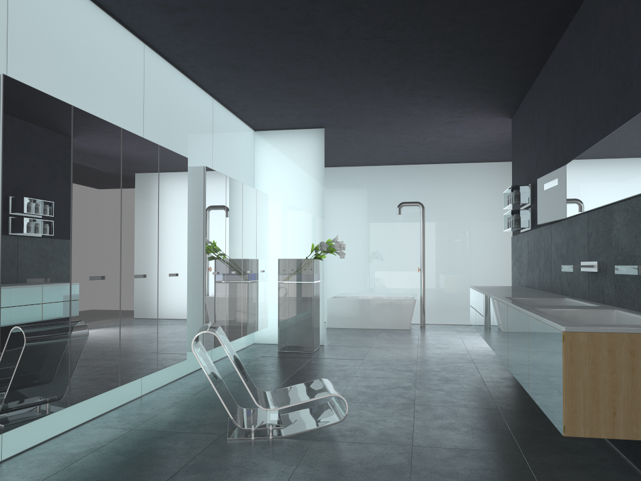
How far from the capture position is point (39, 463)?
3.89 meters

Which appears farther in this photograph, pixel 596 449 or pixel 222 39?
pixel 222 39

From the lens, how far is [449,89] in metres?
7.55

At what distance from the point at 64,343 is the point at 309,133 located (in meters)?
6.55

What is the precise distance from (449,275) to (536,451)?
895 centimetres

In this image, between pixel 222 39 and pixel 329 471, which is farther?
pixel 222 39

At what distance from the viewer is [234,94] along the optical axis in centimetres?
779

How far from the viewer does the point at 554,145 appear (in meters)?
6.14

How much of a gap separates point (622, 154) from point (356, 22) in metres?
2.83

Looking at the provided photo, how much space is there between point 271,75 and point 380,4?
7.39 ft

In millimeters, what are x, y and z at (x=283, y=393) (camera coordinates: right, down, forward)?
(-325, 1245, 4925)

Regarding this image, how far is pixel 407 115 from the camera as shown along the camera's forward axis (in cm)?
889

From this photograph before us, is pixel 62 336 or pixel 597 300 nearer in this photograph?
pixel 62 336

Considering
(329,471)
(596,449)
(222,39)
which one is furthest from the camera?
(222,39)

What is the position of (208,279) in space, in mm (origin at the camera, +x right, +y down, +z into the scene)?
(-1352, 318, 6677)

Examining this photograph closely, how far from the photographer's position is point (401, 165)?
13.2 meters

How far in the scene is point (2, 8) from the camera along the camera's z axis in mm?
3953

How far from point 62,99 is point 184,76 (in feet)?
8.45

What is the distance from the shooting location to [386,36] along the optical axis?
5814mm

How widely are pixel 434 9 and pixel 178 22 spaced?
2.49 metres

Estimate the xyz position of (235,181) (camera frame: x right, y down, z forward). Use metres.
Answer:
(-1.17, -0.99, 7.67)

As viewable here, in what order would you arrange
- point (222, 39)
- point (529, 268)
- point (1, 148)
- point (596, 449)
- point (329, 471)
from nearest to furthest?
1. point (1, 148)
2. point (329, 471)
3. point (596, 449)
4. point (222, 39)
5. point (529, 268)

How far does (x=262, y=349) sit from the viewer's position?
9.12 m
